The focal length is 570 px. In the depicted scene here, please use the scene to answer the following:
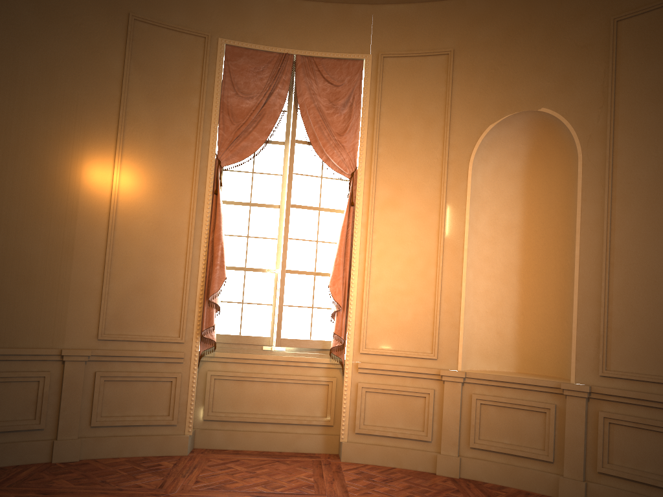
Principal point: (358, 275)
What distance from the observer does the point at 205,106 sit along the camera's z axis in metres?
5.21

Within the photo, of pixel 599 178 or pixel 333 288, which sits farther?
pixel 333 288

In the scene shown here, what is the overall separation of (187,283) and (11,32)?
2.35 m

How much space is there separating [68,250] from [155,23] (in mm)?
2126

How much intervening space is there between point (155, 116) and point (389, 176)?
2142 mm

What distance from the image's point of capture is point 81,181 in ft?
15.5

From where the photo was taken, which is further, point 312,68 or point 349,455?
point 312,68

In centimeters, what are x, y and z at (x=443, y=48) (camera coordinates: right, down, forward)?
(78, -209, 528)

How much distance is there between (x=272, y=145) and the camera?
18.2 feet

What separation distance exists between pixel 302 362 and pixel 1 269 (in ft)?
8.45

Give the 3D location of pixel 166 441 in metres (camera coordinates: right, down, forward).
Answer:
(-1.64, 1.43, 4.93)

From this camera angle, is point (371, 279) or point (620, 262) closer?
point (620, 262)

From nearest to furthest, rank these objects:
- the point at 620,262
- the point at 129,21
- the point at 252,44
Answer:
1. the point at 620,262
2. the point at 129,21
3. the point at 252,44

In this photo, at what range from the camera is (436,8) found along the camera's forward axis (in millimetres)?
5329

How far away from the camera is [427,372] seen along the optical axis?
5.01 meters

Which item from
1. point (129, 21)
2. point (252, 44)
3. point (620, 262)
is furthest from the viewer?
point (252, 44)

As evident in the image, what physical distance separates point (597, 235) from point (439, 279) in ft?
4.41

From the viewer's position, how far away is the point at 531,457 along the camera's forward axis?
15.0 ft

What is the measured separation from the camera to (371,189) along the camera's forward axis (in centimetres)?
529

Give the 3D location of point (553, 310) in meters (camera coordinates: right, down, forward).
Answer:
(1.71, 0.31, 5.02)

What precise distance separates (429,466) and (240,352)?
1.99 meters

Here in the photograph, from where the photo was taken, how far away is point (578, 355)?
14.7ft

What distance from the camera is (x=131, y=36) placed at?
4.95m
